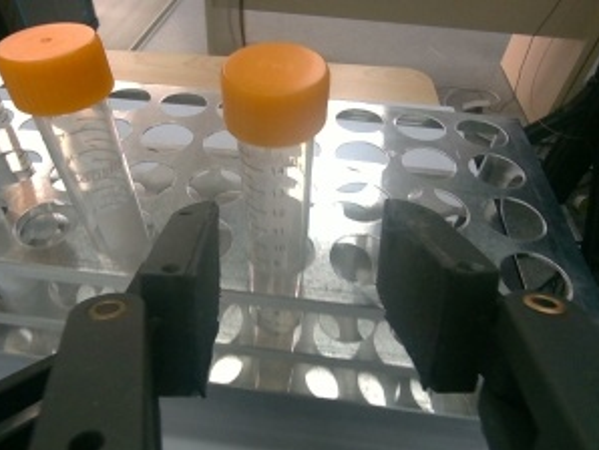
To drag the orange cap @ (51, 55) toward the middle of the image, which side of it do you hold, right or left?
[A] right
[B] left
[A]
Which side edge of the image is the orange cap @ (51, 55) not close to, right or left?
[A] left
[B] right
[B]
